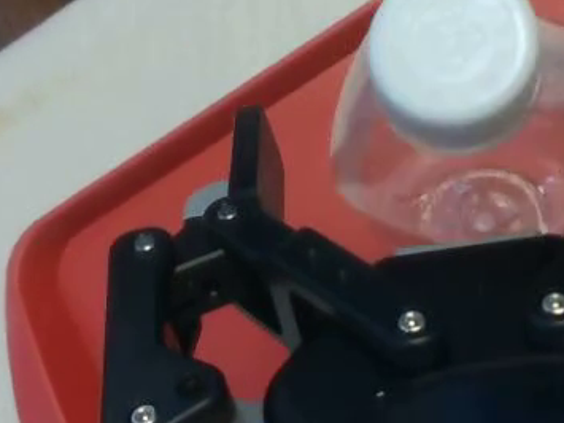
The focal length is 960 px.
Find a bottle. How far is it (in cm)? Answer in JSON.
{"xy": [472, 124], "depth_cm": 17.9}
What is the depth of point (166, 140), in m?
0.417
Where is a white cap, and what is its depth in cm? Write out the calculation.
Position in the image: (451, 45)
Endpoints: (367, 56), (537, 56)
Size in the image = 537 − 367 = 170 px
True size ≈ 3.2 cm
Distance from the camera = focal length × true size ÷ size in the image = 960 × 3.2 ÷ 170 = 18.1 cm
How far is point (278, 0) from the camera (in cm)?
43.1
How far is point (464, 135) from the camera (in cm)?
18.3
